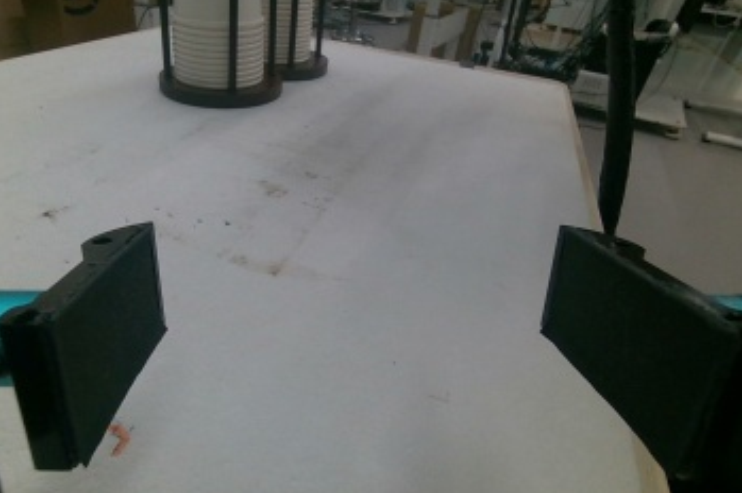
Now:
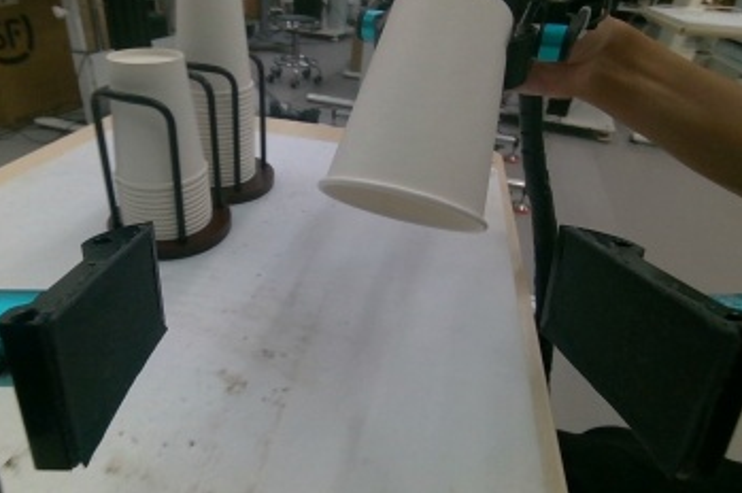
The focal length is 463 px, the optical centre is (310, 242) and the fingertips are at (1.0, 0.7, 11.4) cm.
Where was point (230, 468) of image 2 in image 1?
[265, 243]
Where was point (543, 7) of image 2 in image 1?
out of view
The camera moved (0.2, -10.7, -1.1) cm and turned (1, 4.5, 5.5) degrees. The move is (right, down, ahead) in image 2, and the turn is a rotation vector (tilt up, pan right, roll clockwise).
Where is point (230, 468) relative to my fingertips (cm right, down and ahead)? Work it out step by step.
Match in image 1: (265, 243)
Lens distortion: small
With the camera's turn undone = (265, 243) rotated by (-1, -4.5, -5.5) degrees = (229, 257)
Parallax in y = 257 − 468 = -211 px
Pixels from centre = 257 − 242 = 15 px
Depth = (focal length × move down − pixels from centre × move ahead) / parallax = (463 × (-10.7) − 15 × (-1.1)) / (-211) = (-4954.1 − (-16.5)) / (-211) = -4937.6 / (-211) = 23.4 cm
Right of the camera = (x − centre x) × depth / focal length = (230 − 310) × 23.4 / 463 = -4.0 cm
Down from the camera = (y − centre y) × depth / focal length = (468 − 242) × 23.4 / 463 = 11.4 cm
From the fingertips = (right, down, depth) − fingertips = (-4.0, 11.4, 23.4) − (1.0, 0.7, 11.4) = (-5.0, 10.7, 12.0) cm
Would closing now pinch that exact spot? no
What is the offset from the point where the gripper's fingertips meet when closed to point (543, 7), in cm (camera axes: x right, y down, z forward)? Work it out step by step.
Match in image 1: out of view, so can't triangulate
Estimated depth ≈ 20.4 cm
Right of the camera ≈ 10.4 cm
Down from the camera ≈ -10.5 cm
From the fingertips = (right, down, depth) − fingertips = (10.4, -10.5, 20.4) − (1.0, 0.7, 11.4) = (9.4, -11.2, 9.0) cm
Would closing now pinch that exact spot? no
